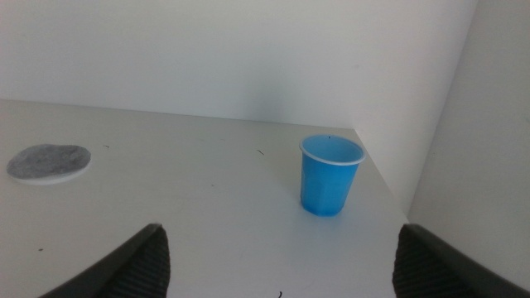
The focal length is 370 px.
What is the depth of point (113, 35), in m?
0.583
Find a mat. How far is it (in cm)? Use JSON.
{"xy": [49, 162], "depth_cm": 45.8}
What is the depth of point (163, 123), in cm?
60.7
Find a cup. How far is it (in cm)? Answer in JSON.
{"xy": [330, 175], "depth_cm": 38.3}
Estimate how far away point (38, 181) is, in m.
0.422
